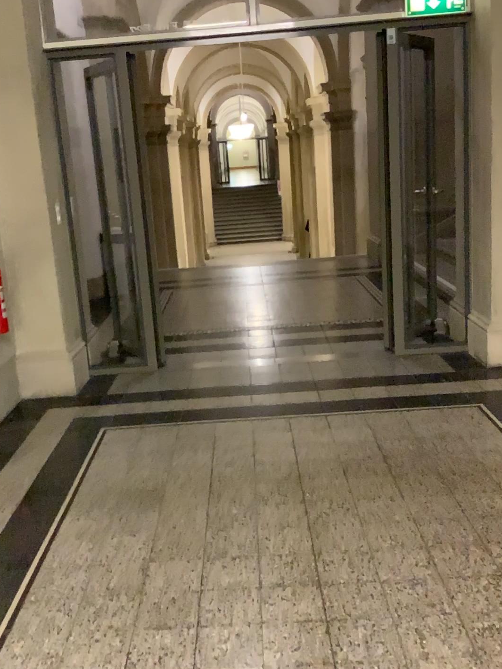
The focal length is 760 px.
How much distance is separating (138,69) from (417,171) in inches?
76.8

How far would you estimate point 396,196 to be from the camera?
4925 mm

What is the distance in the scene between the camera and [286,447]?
3.73 meters

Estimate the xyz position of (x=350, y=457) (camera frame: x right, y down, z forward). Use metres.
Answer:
(0.46, 0.57, 3.56)

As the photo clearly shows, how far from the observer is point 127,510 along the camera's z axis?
10.4ft

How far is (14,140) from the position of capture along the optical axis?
4439 millimetres

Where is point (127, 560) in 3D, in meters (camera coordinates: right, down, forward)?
(-0.45, 0.82, 2.77)

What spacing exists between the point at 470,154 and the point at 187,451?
256cm

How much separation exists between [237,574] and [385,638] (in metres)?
0.58

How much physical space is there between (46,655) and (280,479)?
4.51 ft

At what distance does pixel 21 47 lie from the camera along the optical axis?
433 centimetres

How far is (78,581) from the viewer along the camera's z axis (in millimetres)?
2648

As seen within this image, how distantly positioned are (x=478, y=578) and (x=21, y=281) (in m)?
3.25

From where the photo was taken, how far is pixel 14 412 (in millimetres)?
4576

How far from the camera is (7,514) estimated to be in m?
3.20

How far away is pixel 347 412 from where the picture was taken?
4.17m

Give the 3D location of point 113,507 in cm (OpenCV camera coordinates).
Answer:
(-58, 73, 320)

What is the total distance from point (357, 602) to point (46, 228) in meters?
3.08
